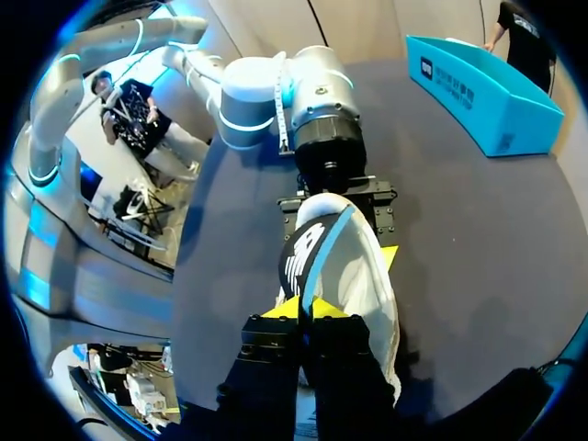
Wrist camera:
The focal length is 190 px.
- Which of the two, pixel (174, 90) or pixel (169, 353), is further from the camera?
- pixel (174, 90)
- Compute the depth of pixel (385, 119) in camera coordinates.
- 32.4 cm
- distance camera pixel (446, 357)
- 13.8 cm
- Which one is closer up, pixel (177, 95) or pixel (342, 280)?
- pixel (342, 280)
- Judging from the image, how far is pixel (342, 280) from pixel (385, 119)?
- 34.0 cm
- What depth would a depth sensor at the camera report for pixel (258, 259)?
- 27.6 cm
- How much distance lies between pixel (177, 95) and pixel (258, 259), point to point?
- 198.8 cm
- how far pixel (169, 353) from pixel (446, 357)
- 113.4 cm
